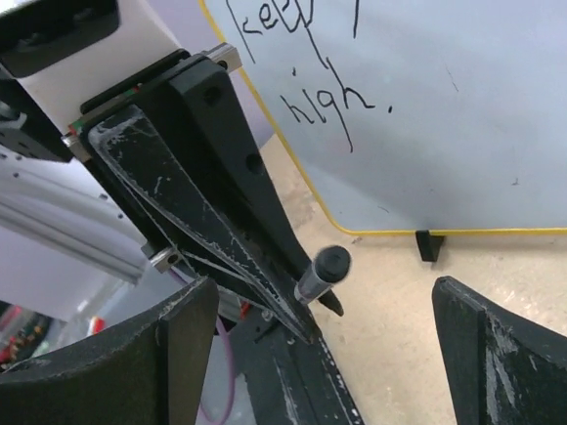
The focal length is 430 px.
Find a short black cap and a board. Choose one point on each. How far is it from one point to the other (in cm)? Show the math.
Short black cap: at (335, 261), depth ≈ 12.2 cm
Board: at (500, 114), depth ≈ 28.3 cm
Difference across the image ≈ 14.4 cm
Depth difference = 28.3 − 12.2 = 16.1 cm
Total distance = √(difference across the image² + depth difference²) = √(14.4² + 16.1²) = 21.6 cm
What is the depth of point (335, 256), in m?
0.122
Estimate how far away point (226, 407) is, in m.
0.485
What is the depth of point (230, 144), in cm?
17.6
